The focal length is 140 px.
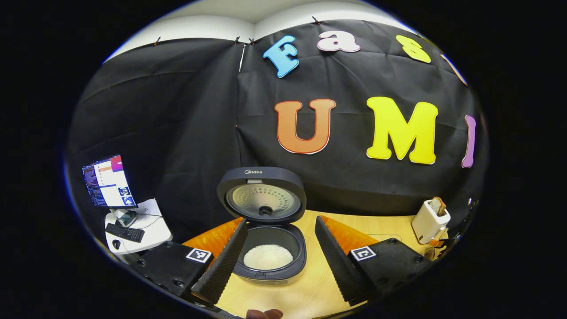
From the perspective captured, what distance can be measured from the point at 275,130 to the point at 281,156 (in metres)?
0.162

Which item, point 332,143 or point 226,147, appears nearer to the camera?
point 332,143

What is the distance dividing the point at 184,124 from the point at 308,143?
698 millimetres

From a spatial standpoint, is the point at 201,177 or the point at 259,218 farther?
the point at 201,177

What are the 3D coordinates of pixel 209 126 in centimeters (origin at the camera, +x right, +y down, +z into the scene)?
(-43.3, -23.9, 73.2)

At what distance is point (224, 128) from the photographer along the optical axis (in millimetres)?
793

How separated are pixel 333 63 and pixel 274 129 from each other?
515mm

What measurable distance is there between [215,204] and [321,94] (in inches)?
38.01

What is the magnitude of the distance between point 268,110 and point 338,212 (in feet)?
2.428

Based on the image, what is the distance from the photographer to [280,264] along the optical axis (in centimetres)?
30.2

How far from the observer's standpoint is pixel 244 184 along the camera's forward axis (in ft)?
0.929

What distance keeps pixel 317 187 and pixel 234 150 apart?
0.562 meters

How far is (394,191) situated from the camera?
1.524 feet

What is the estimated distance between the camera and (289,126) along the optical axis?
2.280 feet

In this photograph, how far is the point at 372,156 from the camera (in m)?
0.494

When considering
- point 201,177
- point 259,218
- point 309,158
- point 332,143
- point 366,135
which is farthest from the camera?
point 201,177

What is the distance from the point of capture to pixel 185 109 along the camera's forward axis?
2.007 ft

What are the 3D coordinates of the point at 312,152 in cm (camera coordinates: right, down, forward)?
(13.9, -4.7, 64.9)

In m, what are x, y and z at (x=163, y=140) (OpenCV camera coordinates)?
(-0.665, -0.132, 0.567)

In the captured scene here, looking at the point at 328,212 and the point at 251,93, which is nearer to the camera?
the point at 328,212

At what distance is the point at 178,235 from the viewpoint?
2.122 feet

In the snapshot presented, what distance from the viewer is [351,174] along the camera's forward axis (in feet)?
1.836

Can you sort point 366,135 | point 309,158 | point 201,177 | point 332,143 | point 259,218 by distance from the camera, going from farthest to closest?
point 201,177, point 309,158, point 332,143, point 366,135, point 259,218
